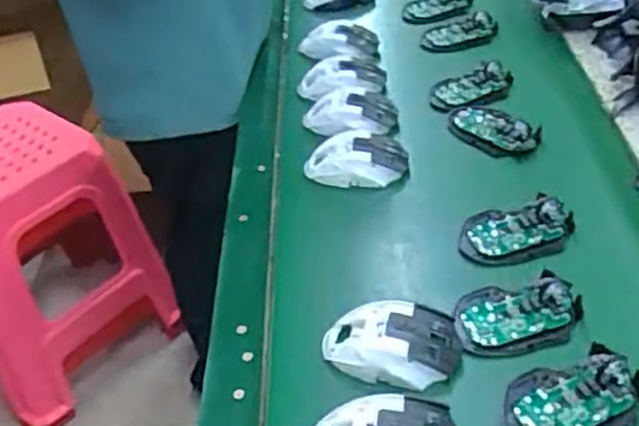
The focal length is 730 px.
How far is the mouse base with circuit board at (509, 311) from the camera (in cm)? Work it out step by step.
Opposite edges: (458, 335), (581, 297)
Real size ≈ 11.3 cm
Size in pixels = sqrt((581 - 458)^2 + (335 - 297)^2) = 129 px
Distance from the camera = focal length * real size / size in pixels = 730 * 11.3 / 129 = 63.9 cm
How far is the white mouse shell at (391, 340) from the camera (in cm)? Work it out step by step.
Opposite edges: (322, 337), (461, 362)
Real size ≈ 11.9 cm
Size in pixels = sqrt((461 - 322)^2 + (362 - 337)^2) = 141 px
Distance from the camera = focal length * real size / size in pixels = 730 * 11.9 / 141 = 61.6 cm
